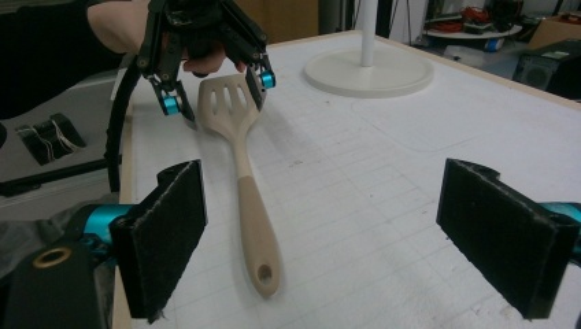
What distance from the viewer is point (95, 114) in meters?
1.873

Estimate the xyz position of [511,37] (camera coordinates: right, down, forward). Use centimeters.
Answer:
(208.4, -118.8, 278.2)

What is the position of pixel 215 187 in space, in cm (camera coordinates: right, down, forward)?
(-7.1, 2.2, 28.6)

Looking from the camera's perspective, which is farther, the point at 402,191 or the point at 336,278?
the point at 402,191

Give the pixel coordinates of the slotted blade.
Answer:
(228, 103)

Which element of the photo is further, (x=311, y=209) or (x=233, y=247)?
(x=311, y=209)

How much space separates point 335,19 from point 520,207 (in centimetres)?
246.4

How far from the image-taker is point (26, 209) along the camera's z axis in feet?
3.845

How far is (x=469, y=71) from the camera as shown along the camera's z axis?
475 mm

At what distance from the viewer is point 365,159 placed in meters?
0.304

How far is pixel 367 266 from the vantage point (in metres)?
0.206

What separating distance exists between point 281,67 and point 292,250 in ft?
1.338

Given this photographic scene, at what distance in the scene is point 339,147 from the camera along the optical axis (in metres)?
0.326

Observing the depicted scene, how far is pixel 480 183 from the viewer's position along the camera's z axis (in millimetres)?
79

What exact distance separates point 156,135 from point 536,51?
1789mm

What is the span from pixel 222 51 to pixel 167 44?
66 mm

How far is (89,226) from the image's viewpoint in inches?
2.73

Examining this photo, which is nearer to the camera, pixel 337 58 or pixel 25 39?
pixel 25 39
